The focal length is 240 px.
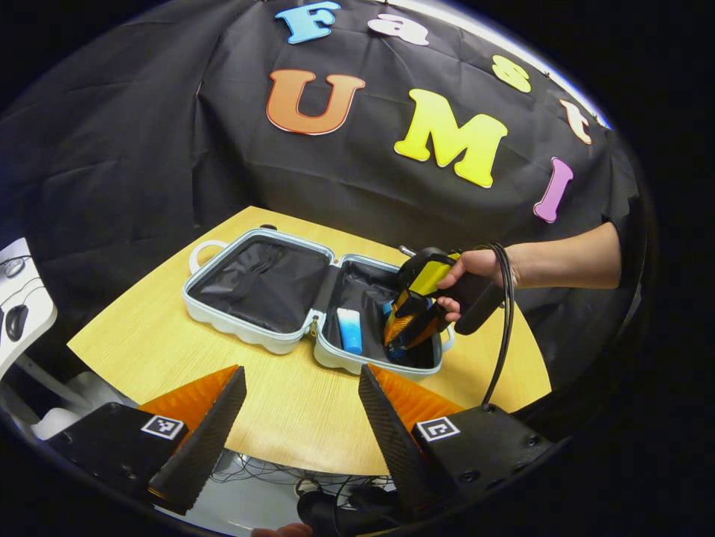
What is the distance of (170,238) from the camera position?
0.693m

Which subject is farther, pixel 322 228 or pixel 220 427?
pixel 322 228

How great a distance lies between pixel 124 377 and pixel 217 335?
188mm

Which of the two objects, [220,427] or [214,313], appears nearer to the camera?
[220,427]

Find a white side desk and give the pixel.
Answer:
(36, 312)

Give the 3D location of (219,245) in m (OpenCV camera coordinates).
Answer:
(-0.293, -0.058, 0.447)

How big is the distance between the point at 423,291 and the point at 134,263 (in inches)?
38.31

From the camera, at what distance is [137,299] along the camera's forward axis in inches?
11.97

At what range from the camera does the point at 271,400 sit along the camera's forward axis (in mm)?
278

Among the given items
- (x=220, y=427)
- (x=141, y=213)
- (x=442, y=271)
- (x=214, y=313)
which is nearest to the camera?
(x=220, y=427)

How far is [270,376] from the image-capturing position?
0.311 meters

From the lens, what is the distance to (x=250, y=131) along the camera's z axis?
61.5cm

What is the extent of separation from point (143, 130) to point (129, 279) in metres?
0.654

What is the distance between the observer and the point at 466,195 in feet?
2.349

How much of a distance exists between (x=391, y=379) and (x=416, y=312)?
0.291 metres

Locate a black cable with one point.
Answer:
(504, 346)

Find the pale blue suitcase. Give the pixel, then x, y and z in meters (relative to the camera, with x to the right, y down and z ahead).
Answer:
(252, 340), at (-0.160, 0.129, 0.329)

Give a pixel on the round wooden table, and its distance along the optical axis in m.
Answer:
[148,350], 0.245 m

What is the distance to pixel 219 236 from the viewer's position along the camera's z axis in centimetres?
57.4

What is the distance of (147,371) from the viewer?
0.219 metres

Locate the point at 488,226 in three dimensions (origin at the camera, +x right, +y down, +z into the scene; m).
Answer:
(0.490, -0.171, 0.769)

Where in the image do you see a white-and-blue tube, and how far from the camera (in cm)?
(349,330), 41.2 cm
